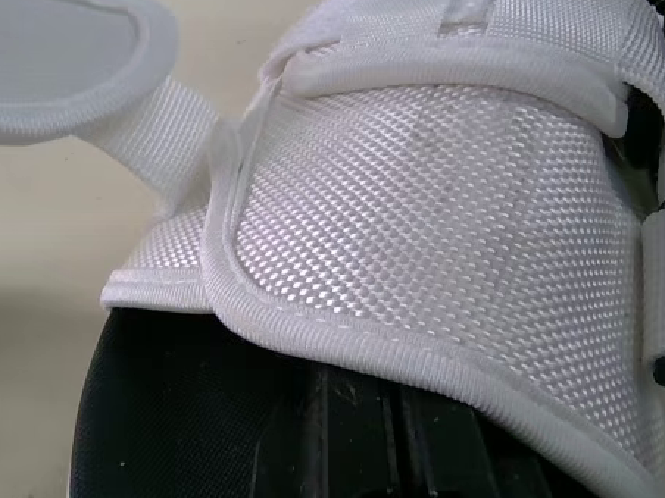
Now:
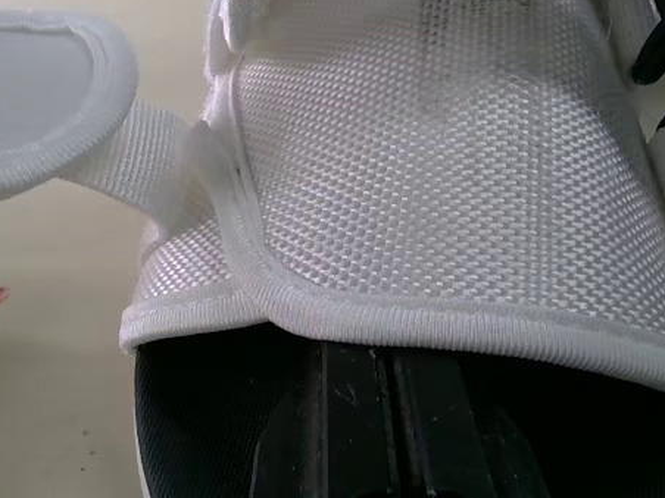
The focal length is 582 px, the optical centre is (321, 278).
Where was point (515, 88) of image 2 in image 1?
moved
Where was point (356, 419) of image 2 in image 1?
on the gripper
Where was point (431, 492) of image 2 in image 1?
on the gripper
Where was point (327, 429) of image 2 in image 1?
on the gripper
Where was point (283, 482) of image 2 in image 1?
on the gripper
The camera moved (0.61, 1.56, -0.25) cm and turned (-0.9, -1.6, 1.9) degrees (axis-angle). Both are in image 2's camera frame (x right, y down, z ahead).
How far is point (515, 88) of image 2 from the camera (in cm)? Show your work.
In image 1: it moved, so can't triangulate
Depth ≈ 9.2 cm
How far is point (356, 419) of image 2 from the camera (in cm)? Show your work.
In image 1: it moves with the camera, so can't triangulate
Depth ≈ 6.2 cm
